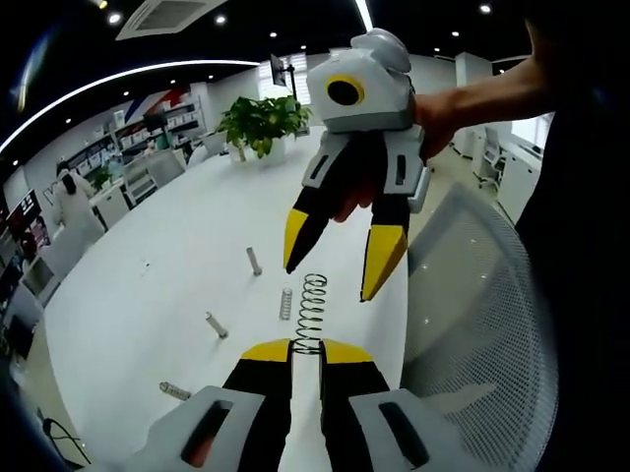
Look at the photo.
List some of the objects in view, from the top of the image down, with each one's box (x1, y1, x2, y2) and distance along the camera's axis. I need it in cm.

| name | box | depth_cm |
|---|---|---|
| black monitor | [270, 54, 286, 87] | 151.5 |
| green potted plant | [217, 96, 312, 163] | 69.8 |
| black monitor | [144, 112, 167, 132] | 260.0 |
| white cabinet | [453, 128, 472, 155] | 314.5 |
| small metal spring | [280, 288, 292, 321] | 32.1 |
| metal bolt | [206, 312, 228, 339] | 26.6 |
| small metal spring | [159, 382, 191, 401] | 16.0 |

